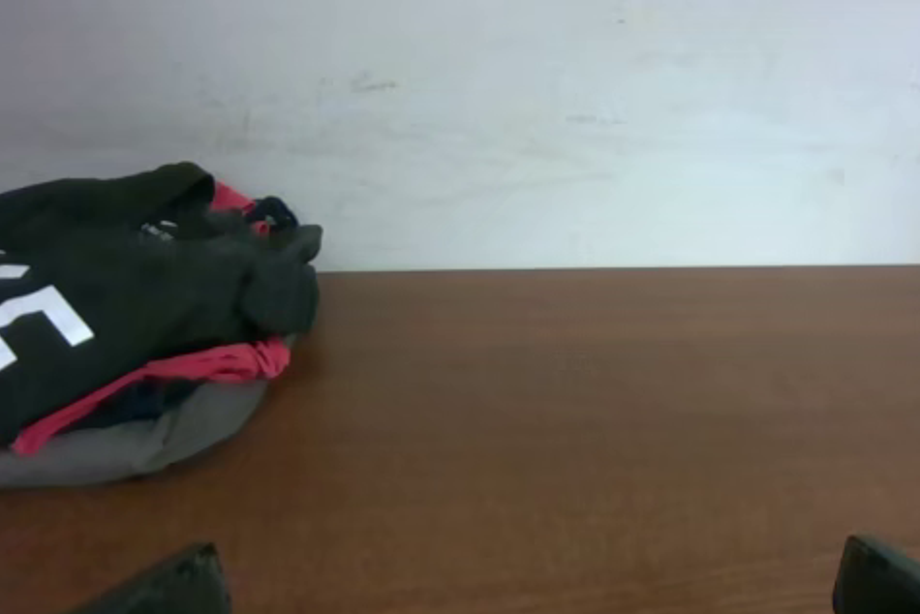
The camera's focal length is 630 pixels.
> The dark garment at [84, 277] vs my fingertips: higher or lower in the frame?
higher
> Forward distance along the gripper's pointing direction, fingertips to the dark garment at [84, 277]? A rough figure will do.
approx. 26 cm
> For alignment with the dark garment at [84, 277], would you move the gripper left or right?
left
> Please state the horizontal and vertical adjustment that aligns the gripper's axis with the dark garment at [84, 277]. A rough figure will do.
25 cm left; 4 cm down
